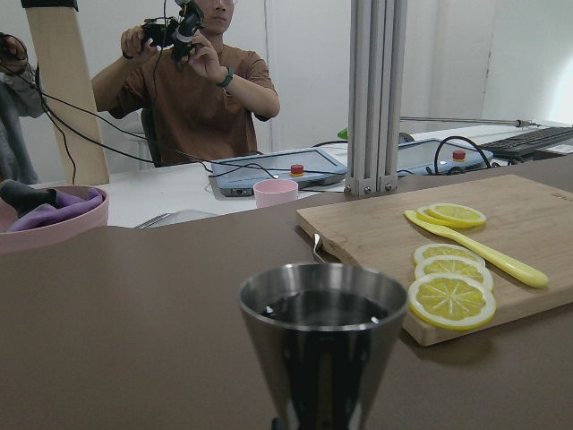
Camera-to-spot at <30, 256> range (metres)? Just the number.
0.435
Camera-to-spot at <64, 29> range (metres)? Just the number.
0.898
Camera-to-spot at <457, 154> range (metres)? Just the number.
0.971
